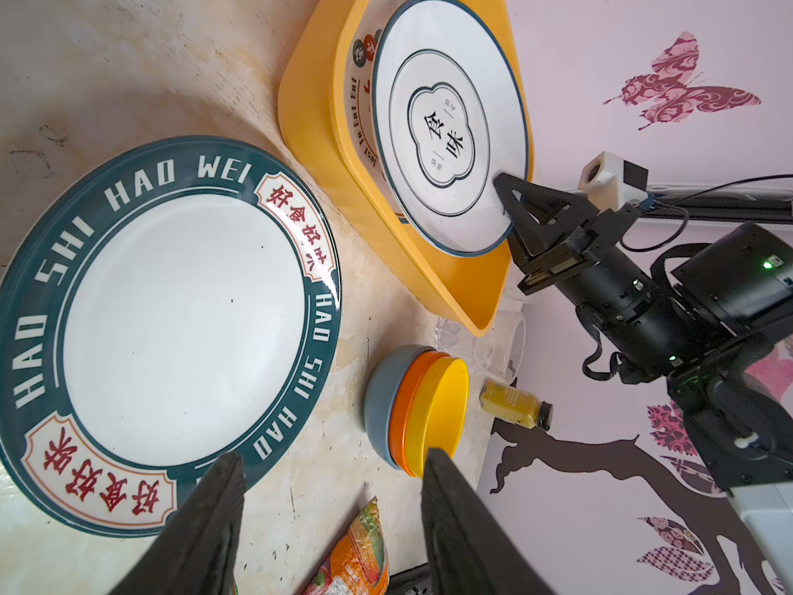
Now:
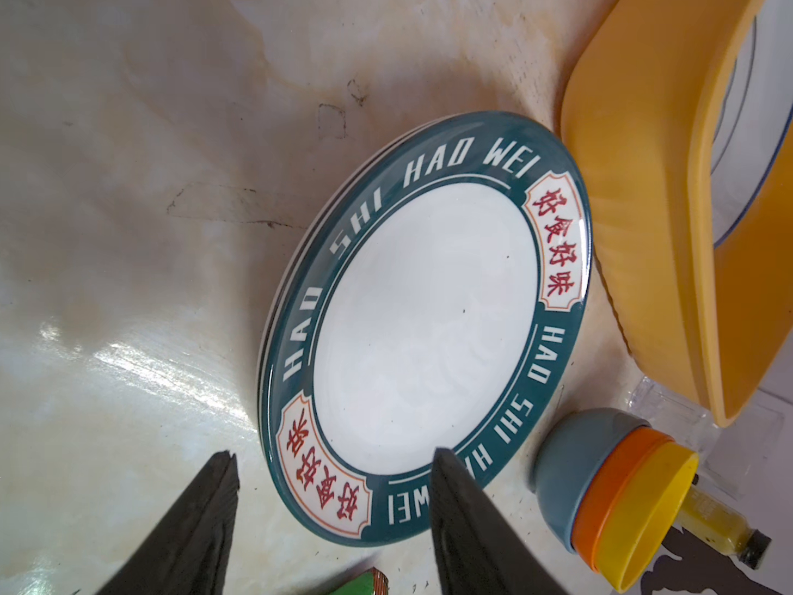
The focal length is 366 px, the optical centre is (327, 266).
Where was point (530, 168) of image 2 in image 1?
[247, 174]
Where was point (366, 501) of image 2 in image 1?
[169, 490]
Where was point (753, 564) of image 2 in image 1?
[546, 426]
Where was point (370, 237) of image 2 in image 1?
[96, 259]
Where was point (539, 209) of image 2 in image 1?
[274, 204]
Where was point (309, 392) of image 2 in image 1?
[67, 411]
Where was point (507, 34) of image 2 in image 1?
[207, 68]
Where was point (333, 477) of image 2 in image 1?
[123, 480]
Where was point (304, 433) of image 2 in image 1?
[71, 450]
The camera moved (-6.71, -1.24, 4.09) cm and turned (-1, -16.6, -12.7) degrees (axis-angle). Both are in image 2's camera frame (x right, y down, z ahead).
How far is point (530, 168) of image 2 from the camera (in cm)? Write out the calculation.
Same point in image 1: (247, 174)
Lens distortion: small
Without the rotation = (247, 174) rotated by (1, 16.6, 12.7) degrees = (376, 165)
Disparity in x = 376 - 530 = -154 px
Pixels from centre = 376 - 327 = 49 px
Depth = (focal length × move right - pixels from centre × move ahead) / disparity = (366 × (-6.71) - 49 × 4.09) / (-154) = (-2455.86 - 200.41) / (-154) = -2656.27 / (-154) = 17.2 cm
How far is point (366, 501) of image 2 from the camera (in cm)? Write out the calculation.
Same point in image 1: (169, 490)
Lens distortion: small, but non-square pixels can throw off triangulation
Depth ≈ 18.0 cm
